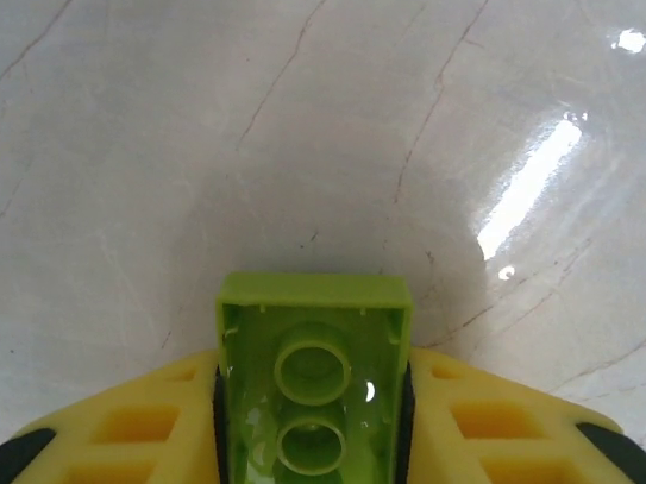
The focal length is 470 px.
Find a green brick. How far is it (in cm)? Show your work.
Position in the image: (313, 344)
Opposite edges: (224, 378), (402, 378)
Apparent size = 402 - 224 = 178 px
Physical size ~ 2.9 cm
Depth = focal length * physical size / apparent size = 470 * 2.9 / 178 = 7.7 cm
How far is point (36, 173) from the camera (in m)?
0.084
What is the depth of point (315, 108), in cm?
7.8
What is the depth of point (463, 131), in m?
0.078
